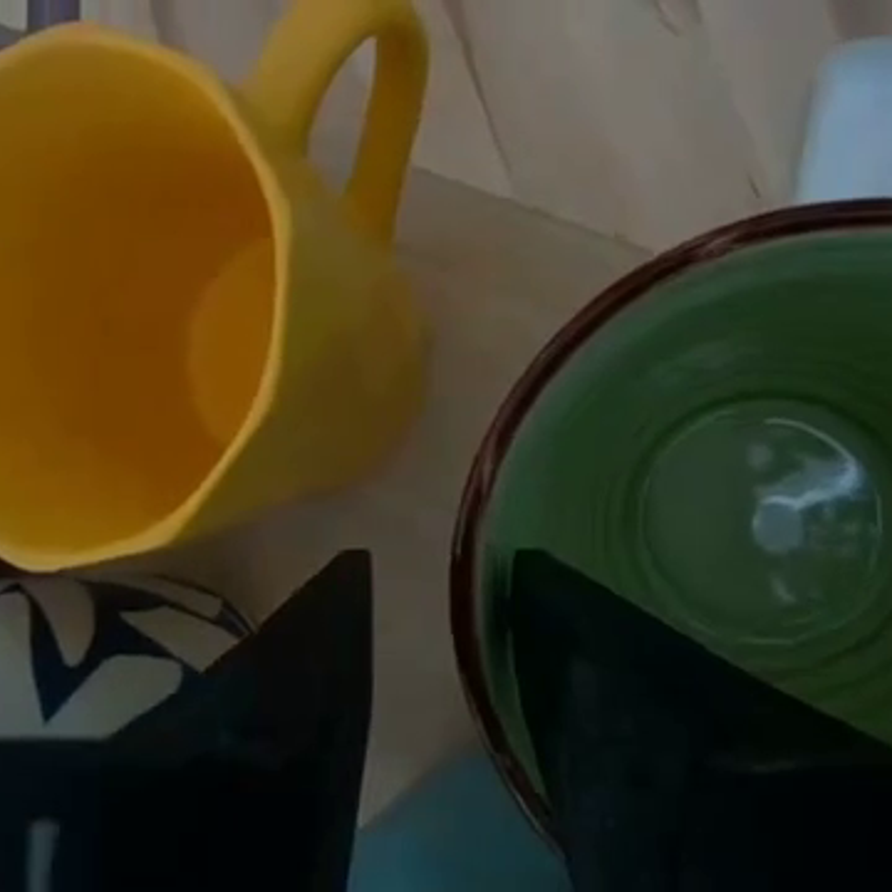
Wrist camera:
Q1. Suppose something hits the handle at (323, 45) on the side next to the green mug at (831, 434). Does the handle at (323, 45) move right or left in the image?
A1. left

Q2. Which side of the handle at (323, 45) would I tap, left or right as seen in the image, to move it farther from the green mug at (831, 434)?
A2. right

